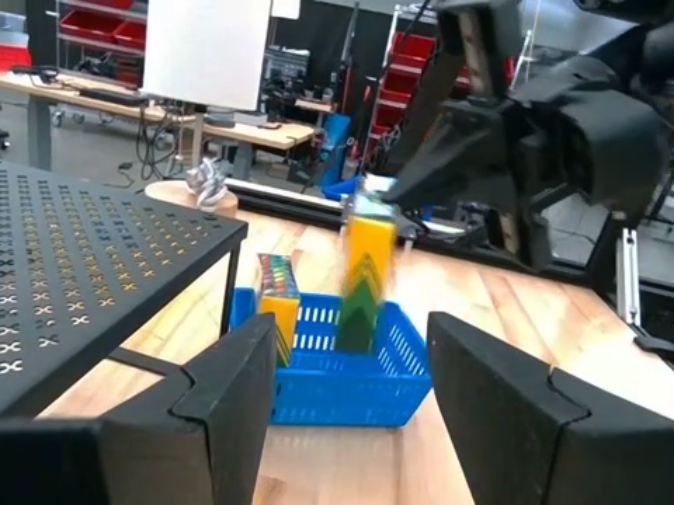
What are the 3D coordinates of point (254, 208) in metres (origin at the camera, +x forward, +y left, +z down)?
(0.773, 0.142, -0.076)

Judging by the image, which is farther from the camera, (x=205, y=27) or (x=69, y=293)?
(x=205, y=27)

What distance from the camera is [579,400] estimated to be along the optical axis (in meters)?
0.065

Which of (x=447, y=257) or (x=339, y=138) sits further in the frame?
(x=339, y=138)

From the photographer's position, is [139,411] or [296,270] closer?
[139,411]

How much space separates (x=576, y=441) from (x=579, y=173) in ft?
0.791

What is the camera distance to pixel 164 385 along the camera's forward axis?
0.068m

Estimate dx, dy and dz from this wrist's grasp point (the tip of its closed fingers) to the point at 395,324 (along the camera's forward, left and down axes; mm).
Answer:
(285, -45, 42)

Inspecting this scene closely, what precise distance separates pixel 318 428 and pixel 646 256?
4.452 meters

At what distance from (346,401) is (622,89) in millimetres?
265

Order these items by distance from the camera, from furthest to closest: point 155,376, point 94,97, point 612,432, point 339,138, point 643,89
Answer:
point 339,138, point 94,97, point 155,376, point 643,89, point 612,432

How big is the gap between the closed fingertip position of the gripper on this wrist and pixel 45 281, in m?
0.149

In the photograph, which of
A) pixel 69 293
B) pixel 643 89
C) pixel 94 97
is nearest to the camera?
pixel 69 293

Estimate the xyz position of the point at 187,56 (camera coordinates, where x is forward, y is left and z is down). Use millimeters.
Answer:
(561, 189, -246)

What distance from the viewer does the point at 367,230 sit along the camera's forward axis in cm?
25.7

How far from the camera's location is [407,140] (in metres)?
0.677

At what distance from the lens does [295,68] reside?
144.60 inches

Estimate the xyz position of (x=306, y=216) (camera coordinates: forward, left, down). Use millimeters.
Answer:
(766, 52, -60)

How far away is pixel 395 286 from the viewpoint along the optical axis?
600 millimetres

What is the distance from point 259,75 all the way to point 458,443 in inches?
25.10

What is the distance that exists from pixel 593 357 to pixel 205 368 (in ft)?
1.844

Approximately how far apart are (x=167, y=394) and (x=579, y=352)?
566mm

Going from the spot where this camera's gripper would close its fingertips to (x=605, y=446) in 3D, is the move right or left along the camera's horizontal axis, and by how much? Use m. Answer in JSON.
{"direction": "right", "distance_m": 0.026}

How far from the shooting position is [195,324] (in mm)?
424

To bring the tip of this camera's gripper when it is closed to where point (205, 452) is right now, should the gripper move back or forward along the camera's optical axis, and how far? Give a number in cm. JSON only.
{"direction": "back", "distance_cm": 5.2}

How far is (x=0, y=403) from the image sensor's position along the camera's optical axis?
0.122 meters

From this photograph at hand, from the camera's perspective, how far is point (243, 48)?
0.593 meters
